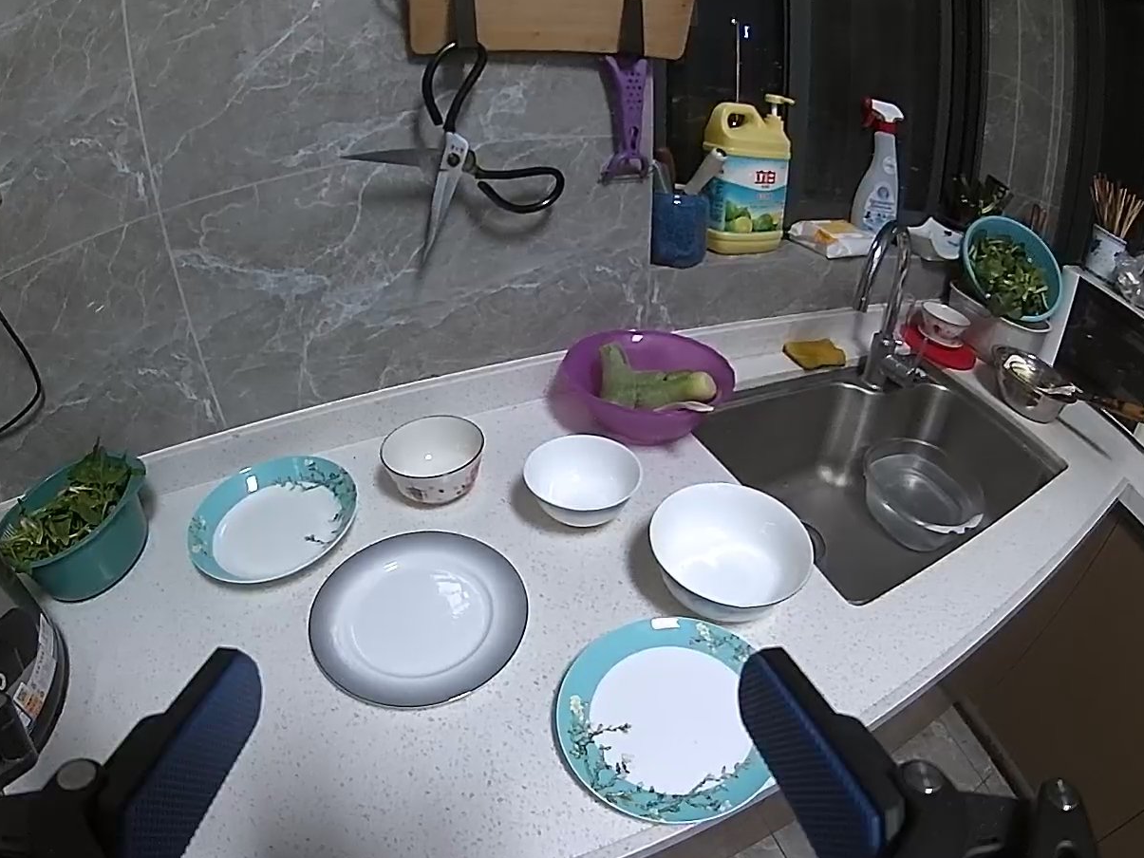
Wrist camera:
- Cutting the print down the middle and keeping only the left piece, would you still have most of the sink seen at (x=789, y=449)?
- no
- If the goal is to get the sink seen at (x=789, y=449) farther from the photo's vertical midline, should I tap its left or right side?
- left
